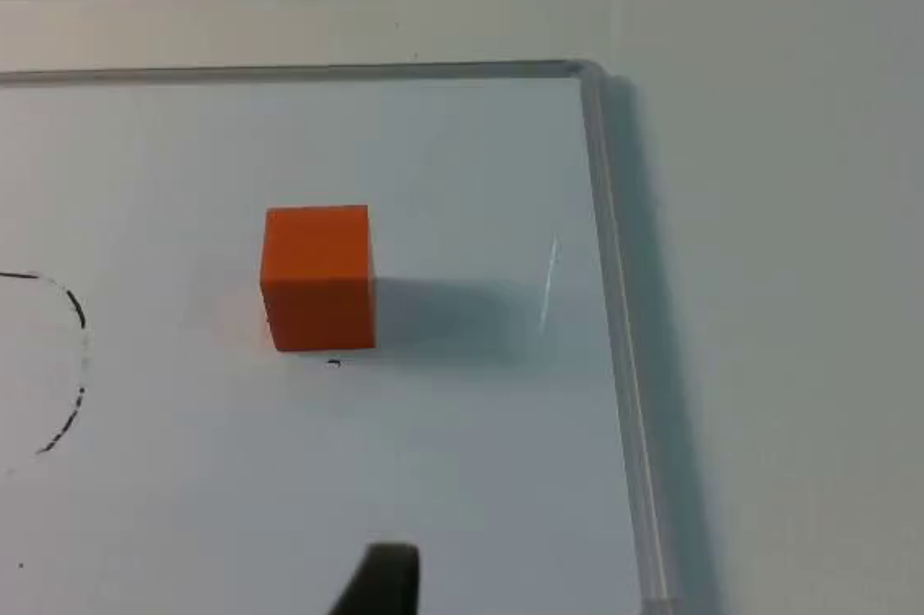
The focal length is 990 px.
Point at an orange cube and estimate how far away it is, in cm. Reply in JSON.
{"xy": [316, 269], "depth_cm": 44.1}
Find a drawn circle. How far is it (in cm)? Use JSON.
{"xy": [12, 329], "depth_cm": 49.7}
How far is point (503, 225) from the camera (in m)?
0.54
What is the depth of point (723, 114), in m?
0.60
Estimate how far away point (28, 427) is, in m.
0.46
